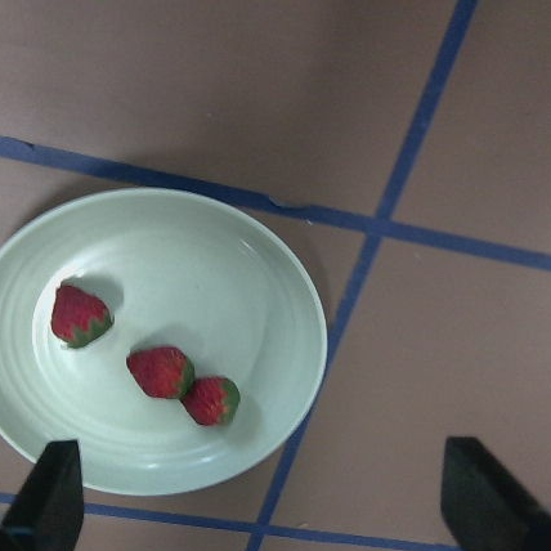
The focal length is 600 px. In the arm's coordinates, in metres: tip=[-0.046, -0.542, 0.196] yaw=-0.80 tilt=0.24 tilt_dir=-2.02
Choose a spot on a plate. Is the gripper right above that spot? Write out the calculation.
Plate: pixel (191, 276)
Going straight down, the gripper lands at: (216, 240)
Offset right in the picture ≈ -0.015 m
Offset up in the picture ≈ -0.022 m
Picture right, in the arm's axes = (cos(yaw), sin(yaw)) = (cos(-0.80), sin(-0.80)) = (0.697, -0.717)
Picture up, in the arm's axes = (-sin(yaw), cos(yaw)) = (0.717, 0.697)
Move = offset right · picture right + offset up · picture up = -0.015 · (0.697, -0.717) + (-0.022) · (0.717, 0.697) = (-0.026, -0.005) m
New position = tip + move = (-0.046, -0.542) + (-0.026, -0.005) = (-0.072, -0.547) m
Distance to move = √((-0.026)² + (-0.005)²) = 0.026 m
Lined up (within 0.02 m)? 0.026 ≥ 0.02, so no
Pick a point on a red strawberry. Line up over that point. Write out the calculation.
Red strawberry: pixel (162, 372)
Going straight down, the gripper lands at: (216, 240)
Offset right in the picture ≈ -0.032 m
Offset up in the picture ≈ -0.070 m
Picture right, in the arm's axes = (cos(yaw), sin(yaw)) = (cos(-0.80), sin(-0.80)) = (0.697, -0.717)
Picture up, in the arm's axes = (-sin(yaw), cos(yaw)) = (0.717, 0.697)
Move = offset right · picture right + offset up · picture up = -0.032 · (0.697, -0.717) + (-0.070) · (0.717, 0.697) = (-0.072, -0.026) m
New position = tip + move = (-0.046, -0.542) + (-0.072, -0.026) = (-0.118, -0.568) m
Distance to move = √((-0.072)² + (-0.026)²) = 0.077 m
Lined up before the move (within 0.02 m)? 0.077 ≥ 0.02, so no
